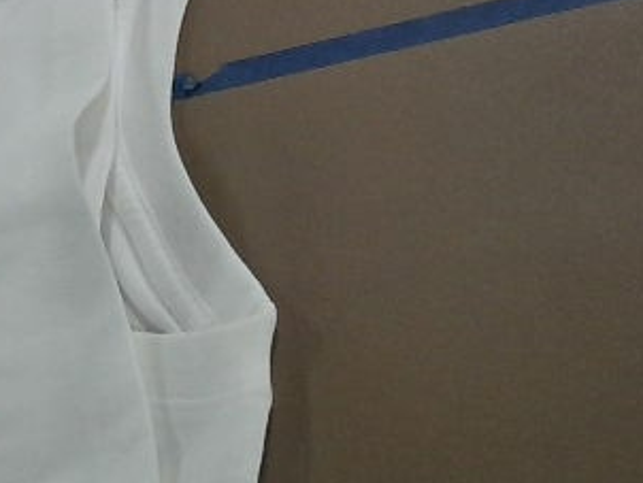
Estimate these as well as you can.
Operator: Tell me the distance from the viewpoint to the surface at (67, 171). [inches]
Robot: about 12.9 inches
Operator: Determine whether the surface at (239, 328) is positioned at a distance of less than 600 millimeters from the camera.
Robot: yes
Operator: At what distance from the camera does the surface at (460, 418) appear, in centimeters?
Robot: about 28.4 centimeters
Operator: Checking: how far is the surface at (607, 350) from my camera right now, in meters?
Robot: about 0.282 meters
